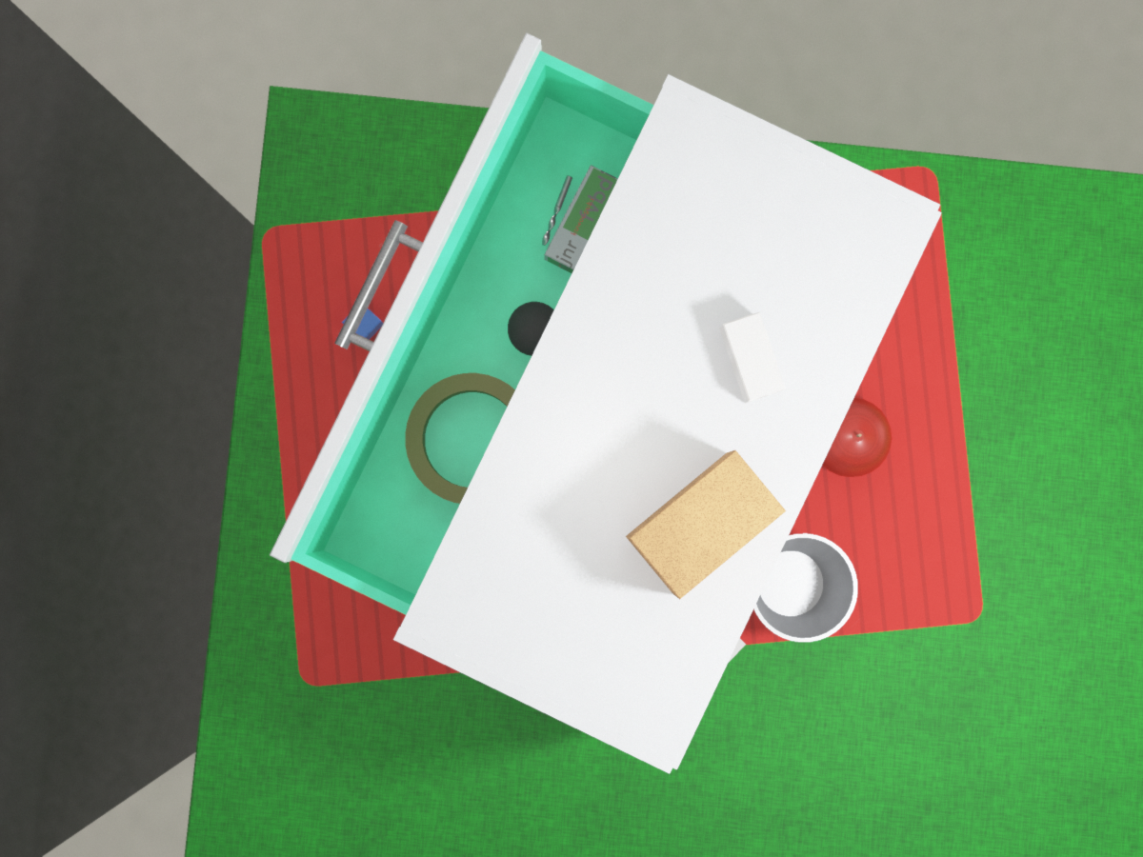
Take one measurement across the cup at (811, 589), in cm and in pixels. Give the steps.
Actual span ≈ 8.9 cm
Edge pixels: (788, 639), (834, 544)
Span in pixels = √((834 − 788)² + (639 − 544)²) = 106 px
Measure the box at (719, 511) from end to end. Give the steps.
Actual span ≈ 9.4 cm
Edge pixels: (652, 567), (759, 479)
Span in pixels = √((759 − 652)² + (567 − 479)²) = 139 px
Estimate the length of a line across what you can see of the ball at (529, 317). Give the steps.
Actual span ≈ 3.9 cm
Edge pixels: (515, 347), (538, 302)
Span in pixels = √((538 − 515)² + (347 − 302)²) = 51 px
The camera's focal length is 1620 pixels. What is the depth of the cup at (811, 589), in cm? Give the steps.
Distance = focal length × actual span ÷ span in pixels = 1620 × 8.9 ÷ 106 = 136.0 cm
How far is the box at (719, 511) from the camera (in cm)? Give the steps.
Distance = focal length × actual span ÷ span in pixels = 1620 × 9.4 ÷ 139 = 109.6 cm
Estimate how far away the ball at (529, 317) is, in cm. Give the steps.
Distance = focal length × actual span ÷ span in pixels = 1620 × 3.9 ÷ 51 = 123.9 cm
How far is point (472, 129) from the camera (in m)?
1.451
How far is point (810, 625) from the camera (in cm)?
139.0
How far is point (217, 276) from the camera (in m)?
2.139
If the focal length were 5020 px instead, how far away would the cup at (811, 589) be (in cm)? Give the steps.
Distance = focal length × actual span ÷ span in pixels = 5020 × 8.9 ÷ 106 = 421.5 cm
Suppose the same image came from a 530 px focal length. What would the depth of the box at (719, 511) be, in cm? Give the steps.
Distance = focal length × actual span ÷ span in pixels = 530 × 9.4 ÷ 139 = 35.8 cm
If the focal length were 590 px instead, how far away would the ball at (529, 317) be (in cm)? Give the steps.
Distance = focal length × actual span ÷ span in pixels = 590 × 3.9 ÷ 51 = 45.1 cm
